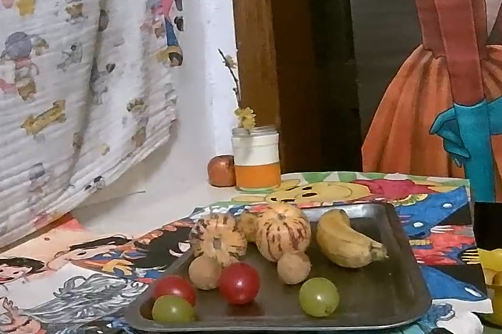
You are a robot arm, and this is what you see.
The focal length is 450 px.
Operator: Sharing only one half of the picture, left or right, which half would mostly show the stubby yellow banana at pixel column 348, row 246?
Robot: Right.
Operator: If the camera wanted to lean toward the stubby yellow banana at pixel column 348, row 246, which way would it lean, left or right?
Robot: Right.
Operator: Should someone behind the camera, looking the same way, grab the shallow rectangular metal tray at pixel column 399, row 291 with their right or left hand to avoid reaching across their body?
Robot: Right.
